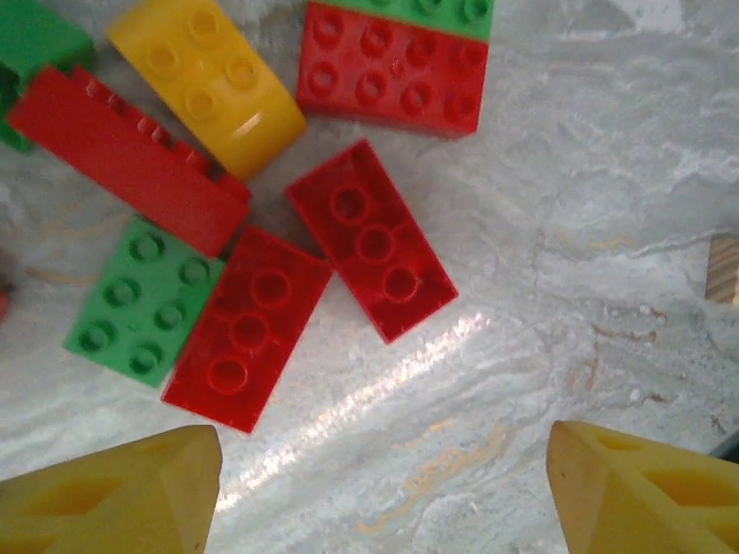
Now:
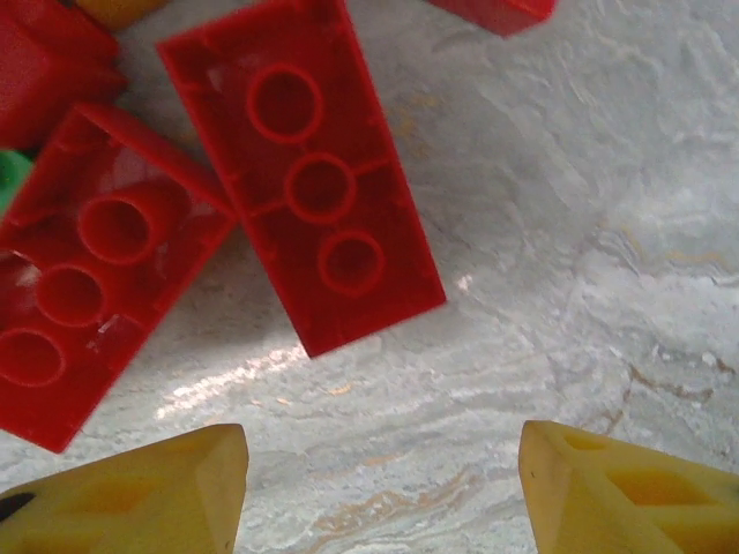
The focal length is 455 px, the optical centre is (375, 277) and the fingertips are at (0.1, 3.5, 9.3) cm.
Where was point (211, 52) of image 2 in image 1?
[311, 186]
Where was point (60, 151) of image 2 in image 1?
[240, 251]
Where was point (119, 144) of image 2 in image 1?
[271, 242]
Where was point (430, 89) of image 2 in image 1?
[419, 178]
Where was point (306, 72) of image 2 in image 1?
[358, 185]
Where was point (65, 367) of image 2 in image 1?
[248, 377]
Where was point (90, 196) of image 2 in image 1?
[256, 273]
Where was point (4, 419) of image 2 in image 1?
[218, 415]
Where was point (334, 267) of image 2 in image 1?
[390, 287]
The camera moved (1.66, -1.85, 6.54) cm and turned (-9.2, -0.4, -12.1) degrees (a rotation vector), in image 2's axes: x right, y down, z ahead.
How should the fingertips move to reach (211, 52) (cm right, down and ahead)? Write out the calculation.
Same point in image 1: (311, 186)
Lens distortion: small
Without the rotation = (311, 186) rotated by (9.2, 0.4, 12.1) degrees = (341, 96)
Disparity in x = 341 - 211 = 130 px
Pixels from centre = 341 - 375 = -34 px
Depth = (focal length * move right - pixels from centre * move ahead) / disparity = (455 * 1.66 - (-34) * 6.54) / 130 = (755.3 - (-222.36)) / 130 = 977.66 / 130 = 7.5 cm
Right of the camera = (x - centre x) * depth / focal length = (211 - 375) * 7.5 / 455 = -2.7 cm
Down from the camera = (y - centre y) * depth / focal length = (52 - 277) * 7.5 / 455 = -3.7 cm
From the fingertips = (right, down, depth) - fingertips = (-2.7, -3.7, 7.5) - (0.1, 3.5, 9.3) = (-2.8, -7.2, -1.8) cm
Between the fingers? no
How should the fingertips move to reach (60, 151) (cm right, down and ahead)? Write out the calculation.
Same point in image 1: (240, 251)
Lens distortion: small
Without the rotation = (240, 251) rotated by (9.2, 0.4, 12.1) degrees = (256, 149)
Disparity in x = 256 - 60 = 196 px
Pixels from centre = 256 - 375 = -119 px
Depth = (focal length * move right - pixels from centre * move ahead) / disparity = (455 * 1.66 - (-119) * 6.54) / 196 = (755.3 - (-778.26)) / 196 = 1533.56 / 196 = 7.8 cm
Right of the camera = (x - centre x) * depth / focal length = (60 - 375) * 7.8 / 455 = -5.4 cm
Down from the camera = (y - centre y) * depth / focal length = (151 - 277) * 7.8 / 455 = -2.2 cm
From the fingertips = (right, down, depth) - fingertips = (-5.4, -2.2, 7.8) - (0.1, 3.5, 9.3) = (-5.5, -5.7, -1.5) cm
Between the fingers? no
